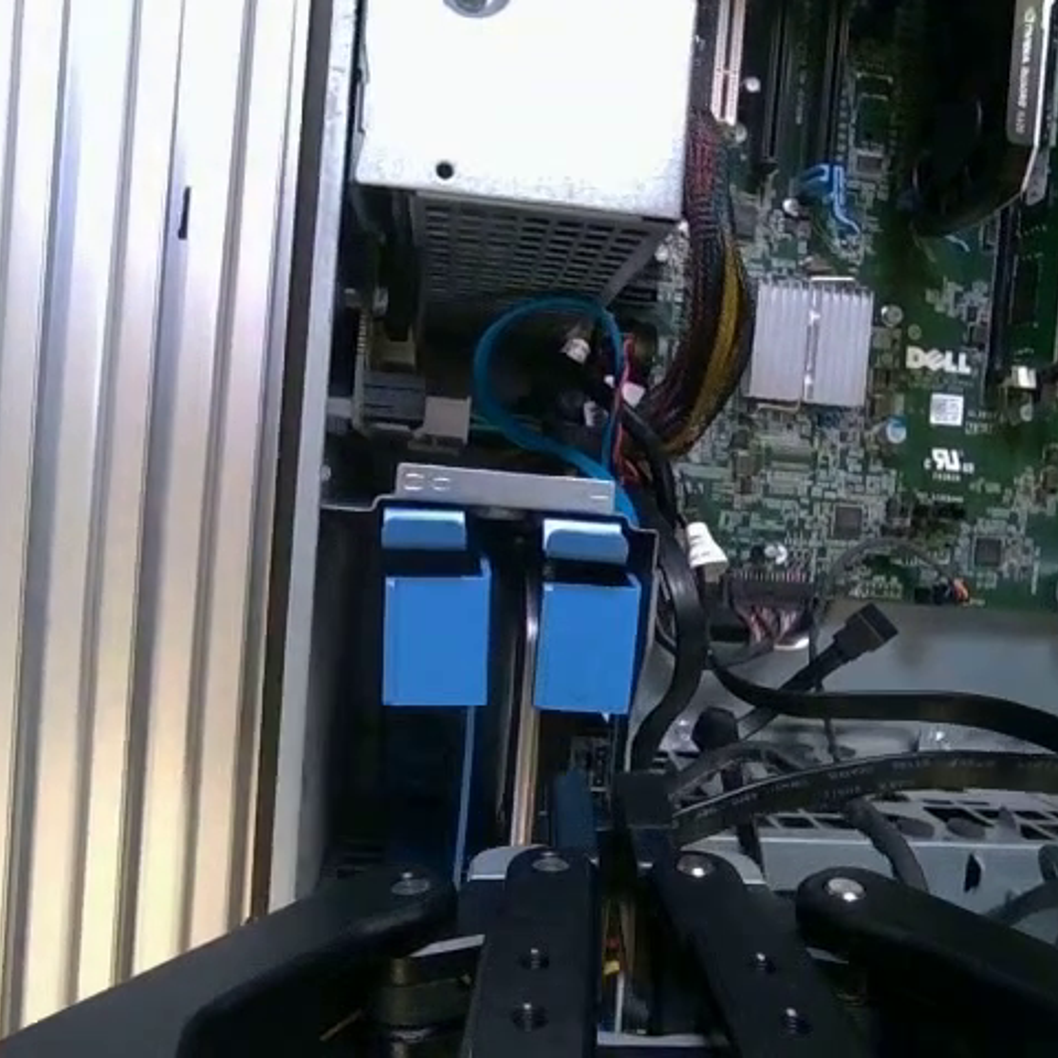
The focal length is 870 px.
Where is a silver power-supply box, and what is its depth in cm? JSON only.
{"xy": [527, 120], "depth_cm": 16.1}
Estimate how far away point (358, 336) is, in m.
0.183
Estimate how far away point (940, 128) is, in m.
0.280
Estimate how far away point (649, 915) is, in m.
0.116
